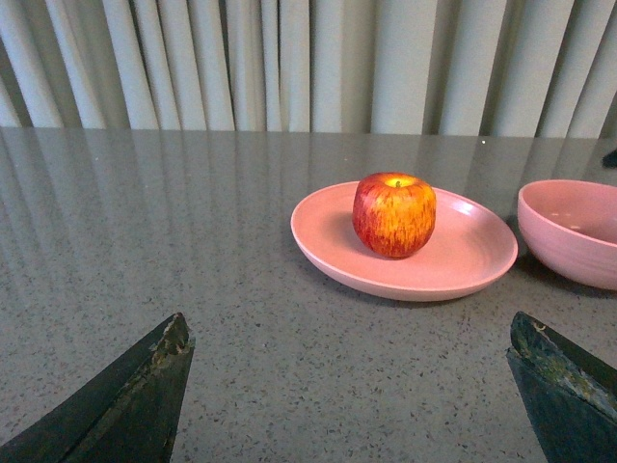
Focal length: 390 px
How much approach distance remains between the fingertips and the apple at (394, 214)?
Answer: approx. 0.190 m
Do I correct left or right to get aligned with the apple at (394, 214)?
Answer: right
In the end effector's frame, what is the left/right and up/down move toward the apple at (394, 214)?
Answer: 0.058 m to the right and 0.065 m down
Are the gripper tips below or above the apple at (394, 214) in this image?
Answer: below
